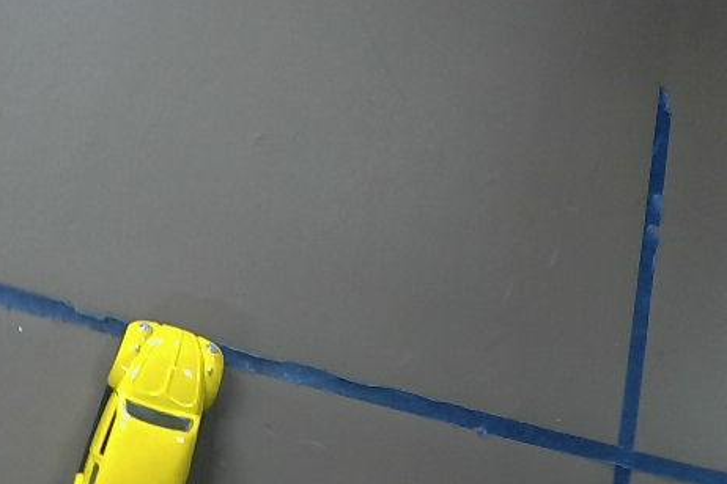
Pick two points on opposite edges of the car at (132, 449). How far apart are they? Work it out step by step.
Actual size: about 4.4 cm
Opposite edges: (89, 436), (189, 466)
Apparent size = sqrt((189 - 89)^2 + (466 - 436)^2) = 104 px
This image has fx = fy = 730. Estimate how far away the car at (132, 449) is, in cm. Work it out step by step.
Depth = focal length * actual size / apparent size = 730 * 4.4 / 104 = 30.9 cm
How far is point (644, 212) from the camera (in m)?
0.413
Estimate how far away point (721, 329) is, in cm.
41.1
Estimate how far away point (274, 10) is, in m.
0.384
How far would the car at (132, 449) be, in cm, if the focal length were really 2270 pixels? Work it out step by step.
Depth = focal length * actual size / apparent size = 2270 * 4.4 / 104 = 96.0 cm
